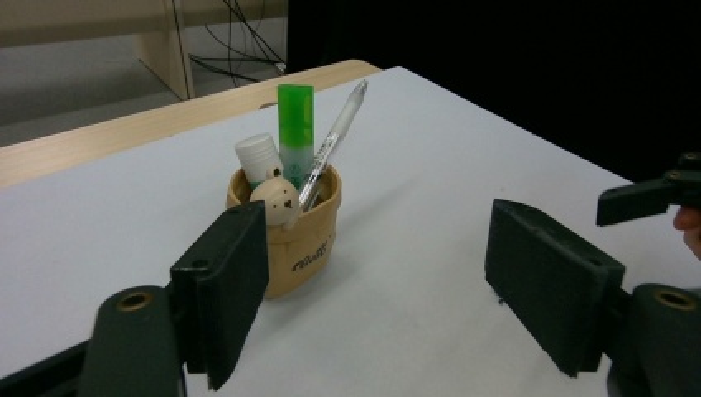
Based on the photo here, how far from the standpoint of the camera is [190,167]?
0.355 metres

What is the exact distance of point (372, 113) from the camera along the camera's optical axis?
488 mm

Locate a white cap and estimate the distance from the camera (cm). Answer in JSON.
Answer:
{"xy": [258, 157], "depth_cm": 23.0}

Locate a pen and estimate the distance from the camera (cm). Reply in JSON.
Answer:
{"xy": [336, 136], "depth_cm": 26.0}

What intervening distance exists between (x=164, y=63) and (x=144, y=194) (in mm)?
1636

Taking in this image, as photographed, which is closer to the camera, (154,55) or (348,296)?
(348,296)

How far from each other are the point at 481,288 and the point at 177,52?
1650mm

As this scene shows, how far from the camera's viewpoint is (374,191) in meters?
0.369

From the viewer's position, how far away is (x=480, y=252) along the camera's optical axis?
32.7 centimetres

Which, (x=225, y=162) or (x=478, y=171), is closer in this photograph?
(x=225, y=162)

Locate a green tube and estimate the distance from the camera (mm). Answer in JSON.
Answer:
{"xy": [295, 134], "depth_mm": 246}

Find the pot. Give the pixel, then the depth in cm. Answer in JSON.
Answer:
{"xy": [293, 237], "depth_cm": 22.6}

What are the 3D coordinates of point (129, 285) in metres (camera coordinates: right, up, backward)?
(-0.157, -0.061, -0.254)

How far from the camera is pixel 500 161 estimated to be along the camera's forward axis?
44.4 cm

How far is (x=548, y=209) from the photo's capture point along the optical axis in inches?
15.19

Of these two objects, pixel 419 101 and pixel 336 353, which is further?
pixel 419 101

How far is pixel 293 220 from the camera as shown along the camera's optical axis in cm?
21.4

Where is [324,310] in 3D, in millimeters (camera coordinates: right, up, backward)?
(-19, -81, -262)

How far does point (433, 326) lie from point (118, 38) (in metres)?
2.527

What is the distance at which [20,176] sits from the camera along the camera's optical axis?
341mm

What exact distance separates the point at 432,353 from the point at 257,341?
12.1cm
